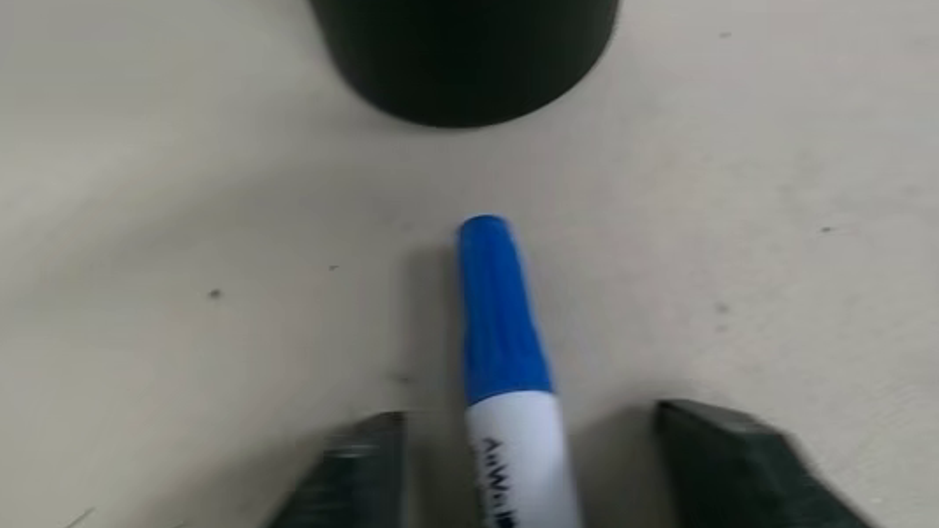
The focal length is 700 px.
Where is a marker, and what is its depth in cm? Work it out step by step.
Position in the image: (507, 458)
Endpoints: (483, 502), (576, 491)
Apparent size = √((576 - 483)² + (502 - 491)²) = 94 px
Real size ≈ 1.3 cm
Depth = focal length × real size / apparent size = 700 × 1.3 / 94 = 9.7 cm
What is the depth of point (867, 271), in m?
0.118
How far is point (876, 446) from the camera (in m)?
0.107
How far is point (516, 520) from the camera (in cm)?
9.4
